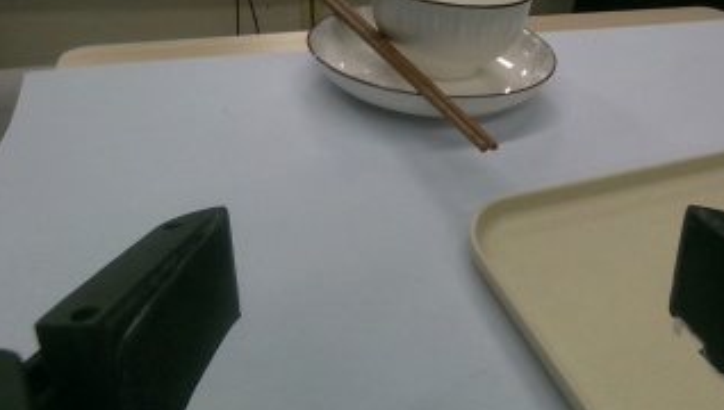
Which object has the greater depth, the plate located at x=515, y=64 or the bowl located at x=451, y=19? plate
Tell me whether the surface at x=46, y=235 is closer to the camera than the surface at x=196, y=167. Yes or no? Yes
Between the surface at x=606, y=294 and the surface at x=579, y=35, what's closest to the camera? surface at x=606, y=294
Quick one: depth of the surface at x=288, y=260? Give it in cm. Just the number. 22.9
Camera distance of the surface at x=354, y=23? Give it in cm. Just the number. 35.7
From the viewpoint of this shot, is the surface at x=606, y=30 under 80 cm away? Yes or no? Yes
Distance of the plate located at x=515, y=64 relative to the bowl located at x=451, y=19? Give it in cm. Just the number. 8.8
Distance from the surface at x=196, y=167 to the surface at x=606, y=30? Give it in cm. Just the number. 42.3
